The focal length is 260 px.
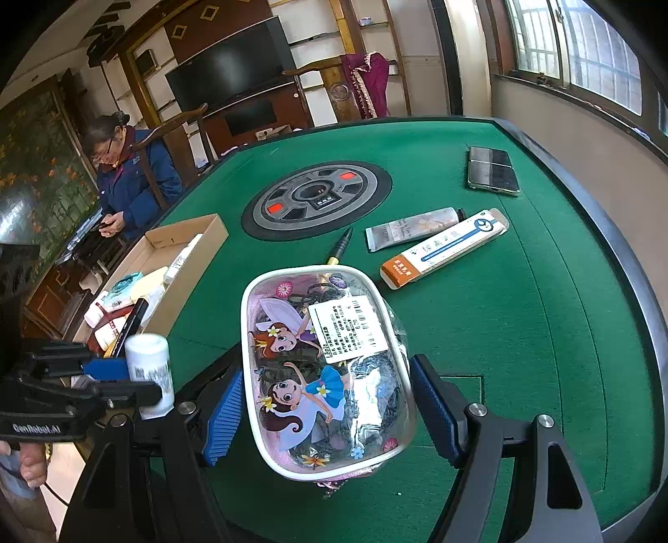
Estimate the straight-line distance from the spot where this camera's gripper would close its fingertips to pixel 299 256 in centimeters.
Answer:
16.3

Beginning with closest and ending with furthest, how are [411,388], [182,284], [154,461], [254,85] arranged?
[411,388], [154,461], [182,284], [254,85]

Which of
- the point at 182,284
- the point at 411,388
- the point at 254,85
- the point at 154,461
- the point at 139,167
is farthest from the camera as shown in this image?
the point at 254,85

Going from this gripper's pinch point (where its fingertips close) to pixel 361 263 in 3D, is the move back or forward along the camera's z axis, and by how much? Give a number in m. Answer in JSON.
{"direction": "forward", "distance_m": 0.113}

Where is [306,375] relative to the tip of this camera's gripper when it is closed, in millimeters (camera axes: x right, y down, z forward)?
(-11, -2, -31)

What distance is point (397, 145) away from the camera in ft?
1.430

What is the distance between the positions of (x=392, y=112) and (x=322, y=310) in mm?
2271

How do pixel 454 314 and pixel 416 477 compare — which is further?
pixel 454 314

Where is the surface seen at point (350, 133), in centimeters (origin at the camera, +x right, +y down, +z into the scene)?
(5.2, -38.8, 55.7)

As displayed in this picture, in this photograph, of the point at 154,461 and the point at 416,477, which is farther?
the point at 154,461

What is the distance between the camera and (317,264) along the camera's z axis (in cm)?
25.7

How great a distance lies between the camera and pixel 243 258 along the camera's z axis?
0.299m

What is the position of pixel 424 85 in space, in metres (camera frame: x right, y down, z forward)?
(0.758, -1.628, 1.472)

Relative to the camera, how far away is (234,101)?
1.799 m

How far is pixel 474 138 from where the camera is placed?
0.412 metres

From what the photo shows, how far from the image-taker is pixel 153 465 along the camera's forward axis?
14.3 cm

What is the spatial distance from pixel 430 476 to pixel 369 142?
0.563m

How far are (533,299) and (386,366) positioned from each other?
161 millimetres

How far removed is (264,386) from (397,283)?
13.6 cm

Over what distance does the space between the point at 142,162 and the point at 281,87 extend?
5.558 feet

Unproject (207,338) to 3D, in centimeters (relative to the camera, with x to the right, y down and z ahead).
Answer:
(-12.0, 4.9, 22.8)

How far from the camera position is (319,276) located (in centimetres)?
12.7

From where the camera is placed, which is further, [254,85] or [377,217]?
[254,85]

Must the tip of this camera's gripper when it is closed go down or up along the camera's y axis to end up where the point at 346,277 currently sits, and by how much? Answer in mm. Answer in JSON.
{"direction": "up", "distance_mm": 42}

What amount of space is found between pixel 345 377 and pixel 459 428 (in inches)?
1.93

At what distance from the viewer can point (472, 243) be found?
0.648ft

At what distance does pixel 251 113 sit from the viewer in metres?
1.951
